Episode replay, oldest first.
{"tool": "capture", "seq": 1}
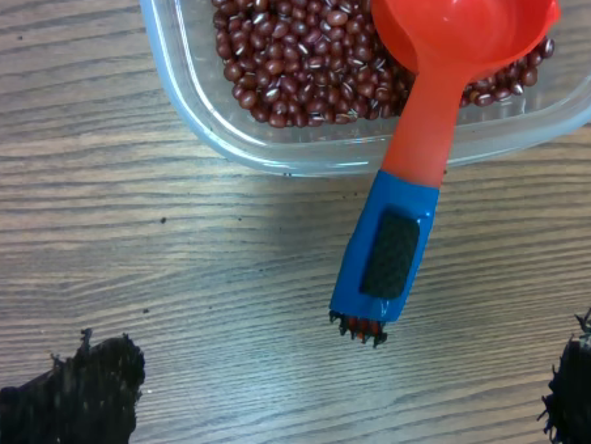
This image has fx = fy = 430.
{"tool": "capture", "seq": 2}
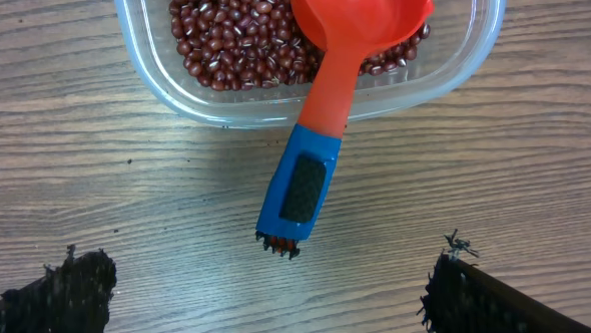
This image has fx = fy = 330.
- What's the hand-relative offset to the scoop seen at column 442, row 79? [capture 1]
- 2.8 centimeters to the right, 5.2 centimeters up, 7.0 centimeters forward
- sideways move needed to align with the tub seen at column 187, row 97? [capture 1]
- 5.2 centimeters to the left
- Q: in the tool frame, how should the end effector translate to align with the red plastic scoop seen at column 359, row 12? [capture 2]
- 3.6 centimeters to the right, 6.7 centimeters up
